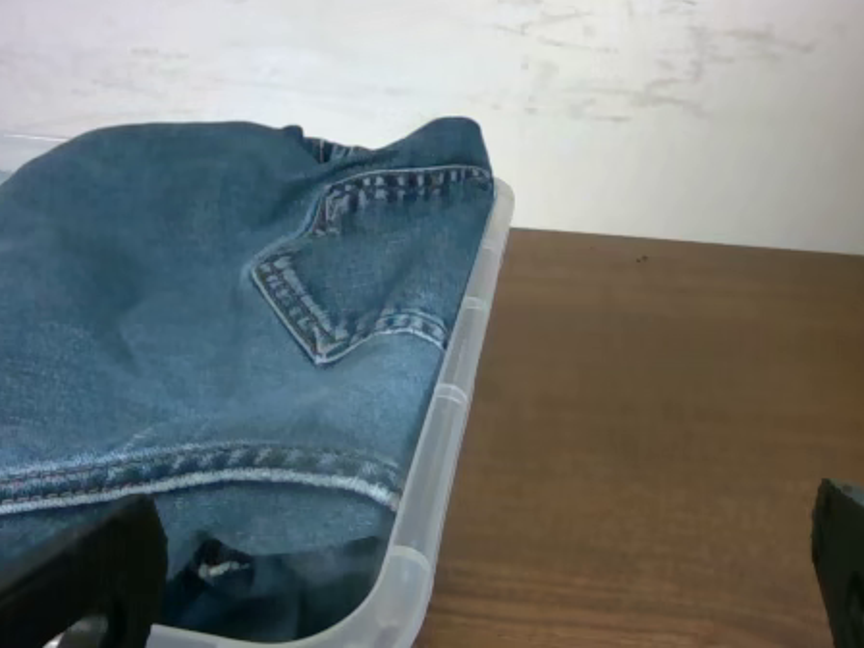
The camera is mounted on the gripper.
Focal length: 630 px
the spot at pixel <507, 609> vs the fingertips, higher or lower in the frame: Lower.
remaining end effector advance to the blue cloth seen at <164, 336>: 0.120 m.
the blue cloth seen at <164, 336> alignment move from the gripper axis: Left: 0.104 m, down: 0.031 m.
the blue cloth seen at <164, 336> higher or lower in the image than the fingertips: Higher.
